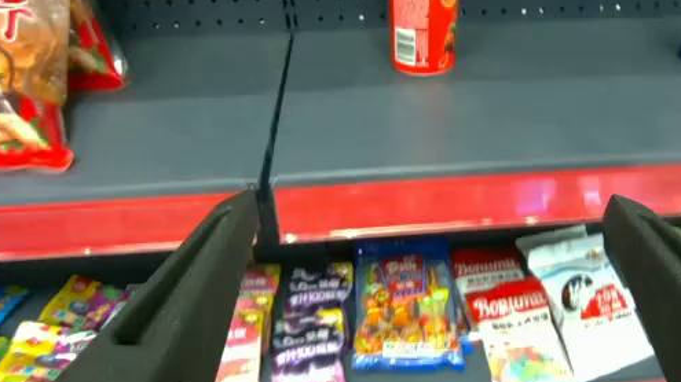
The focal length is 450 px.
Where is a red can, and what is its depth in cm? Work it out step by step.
Location: (421, 24)
Opposite edges: (390, 24), (456, 24)
Size in pixels = 456 − 390 = 66 px
Real size ≈ 6.4 cm
Distance from the camera = focal length × real size / size in pixels = 450 × 6.4 / 66 = 43.6 cm
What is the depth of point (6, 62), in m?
0.350
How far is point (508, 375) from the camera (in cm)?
65.9
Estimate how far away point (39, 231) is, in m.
0.337
